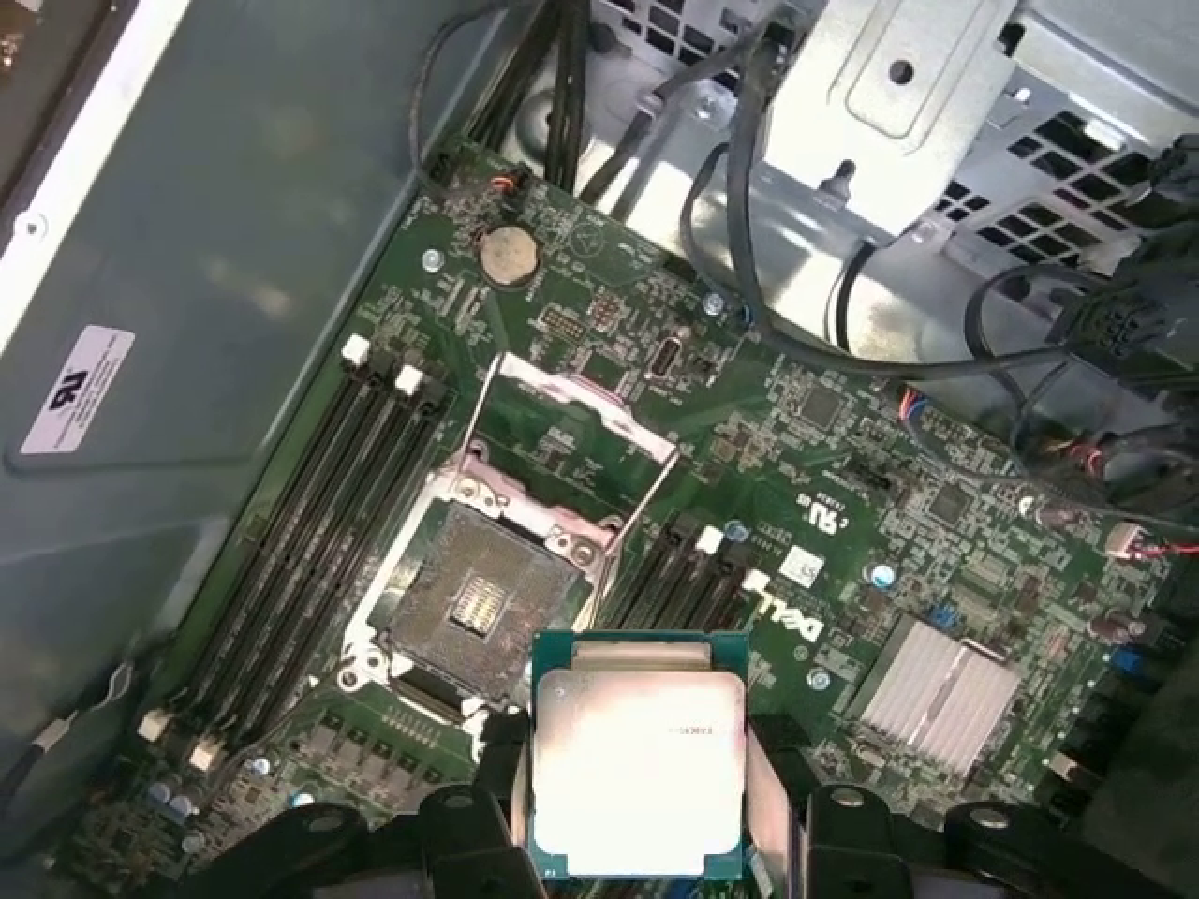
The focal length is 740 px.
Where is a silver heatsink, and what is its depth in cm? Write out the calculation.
Position in the image: (933, 693)
Edges: (879, 663), (994, 726)
Size in the image = √((994 − 879)² + (726 − 663)²) = 131 px
Real size ≈ 4.7 cm
Depth = focal length × real size ÷ size in the image = 740 × 4.7 ÷ 131 = 26.5 cm
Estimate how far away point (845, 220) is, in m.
0.191
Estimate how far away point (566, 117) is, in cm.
27.3
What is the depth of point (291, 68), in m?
0.164
